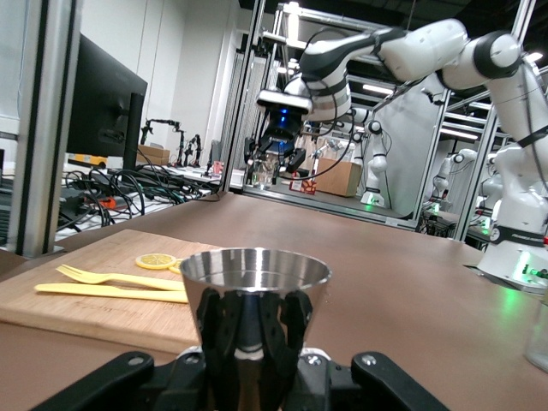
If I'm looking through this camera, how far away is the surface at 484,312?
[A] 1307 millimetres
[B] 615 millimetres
B
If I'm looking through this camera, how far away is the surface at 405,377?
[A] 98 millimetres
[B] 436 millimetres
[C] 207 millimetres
A
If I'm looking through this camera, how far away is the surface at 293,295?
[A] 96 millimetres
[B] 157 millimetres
A
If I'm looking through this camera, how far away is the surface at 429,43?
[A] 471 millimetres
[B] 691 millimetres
B
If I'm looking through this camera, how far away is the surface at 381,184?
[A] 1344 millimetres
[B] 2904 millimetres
B
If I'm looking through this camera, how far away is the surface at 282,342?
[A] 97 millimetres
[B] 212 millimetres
A
